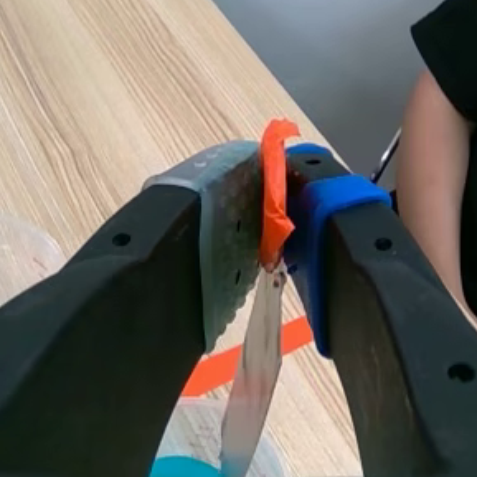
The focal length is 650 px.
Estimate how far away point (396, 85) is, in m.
1.003
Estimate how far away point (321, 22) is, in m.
0.939
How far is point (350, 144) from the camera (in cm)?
108.9
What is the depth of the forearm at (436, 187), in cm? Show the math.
Actual size ≈ 7.3 cm
Endpoints: (398, 186), (462, 188)
Apparent size = √((462 − 398)² + (188 − 186)²) = 64 px
Distance = focal length × actual size / apparent size = 650 × 7.3 / 64 = 74.1 cm
